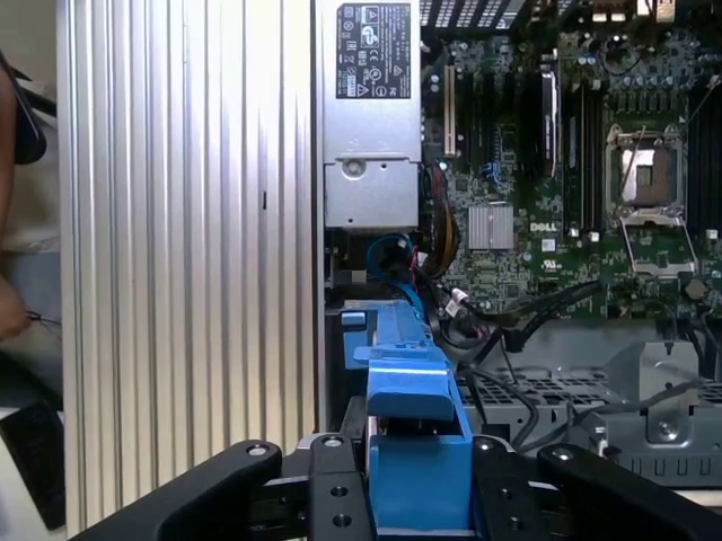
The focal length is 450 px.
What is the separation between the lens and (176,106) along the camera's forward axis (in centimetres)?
46.4

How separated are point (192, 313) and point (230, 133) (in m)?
0.20

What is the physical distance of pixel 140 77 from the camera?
46.3 cm

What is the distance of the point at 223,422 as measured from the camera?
1.546 feet

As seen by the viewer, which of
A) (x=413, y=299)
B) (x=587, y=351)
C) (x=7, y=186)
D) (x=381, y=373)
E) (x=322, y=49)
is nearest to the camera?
(x=381, y=373)

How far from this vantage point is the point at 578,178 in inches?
16.42

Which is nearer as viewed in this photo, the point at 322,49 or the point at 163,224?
the point at 322,49

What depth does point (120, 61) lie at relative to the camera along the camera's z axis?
0.46 metres

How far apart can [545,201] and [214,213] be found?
0.34 meters

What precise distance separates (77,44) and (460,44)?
15.69 inches

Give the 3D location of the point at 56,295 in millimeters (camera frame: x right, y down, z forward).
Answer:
(-437, 29, 633)

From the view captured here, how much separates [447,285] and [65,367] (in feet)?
1.35

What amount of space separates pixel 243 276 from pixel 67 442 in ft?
0.86

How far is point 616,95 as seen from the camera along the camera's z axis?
1.420 ft

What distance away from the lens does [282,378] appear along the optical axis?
18.66 inches

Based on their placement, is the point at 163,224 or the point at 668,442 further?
the point at 163,224

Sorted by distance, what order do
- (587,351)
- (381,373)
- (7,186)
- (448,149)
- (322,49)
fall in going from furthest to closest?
(7,186) → (587,351) → (448,149) → (322,49) → (381,373)

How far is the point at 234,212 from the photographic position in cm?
46.9

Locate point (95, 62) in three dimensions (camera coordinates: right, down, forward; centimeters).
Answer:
(-28.1, -22.4, 46.4)

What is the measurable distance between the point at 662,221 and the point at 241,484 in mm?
472

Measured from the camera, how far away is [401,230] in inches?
12.78

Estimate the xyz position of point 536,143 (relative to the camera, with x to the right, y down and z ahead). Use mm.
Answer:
(150, -113, 382)

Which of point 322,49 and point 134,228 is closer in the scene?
point 322,49
